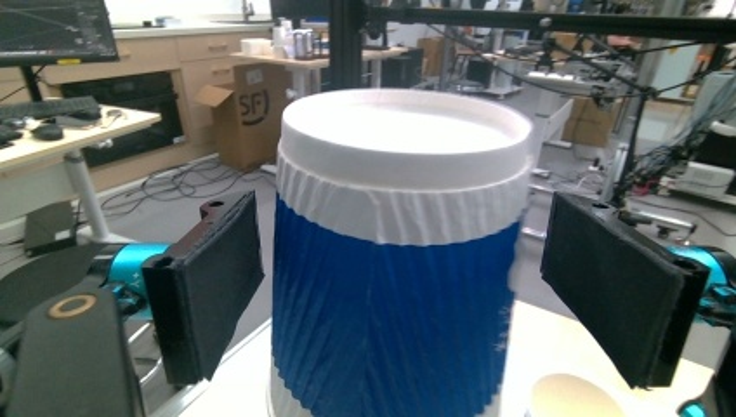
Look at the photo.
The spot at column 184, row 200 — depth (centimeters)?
209.0 centimeters
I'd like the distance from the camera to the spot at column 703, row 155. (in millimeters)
2160 millimeters
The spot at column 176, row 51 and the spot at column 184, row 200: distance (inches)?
37.6 inches
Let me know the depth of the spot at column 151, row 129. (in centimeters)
232.1 centimeters
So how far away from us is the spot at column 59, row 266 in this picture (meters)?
0.926 meters
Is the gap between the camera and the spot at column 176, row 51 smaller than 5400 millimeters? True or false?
true
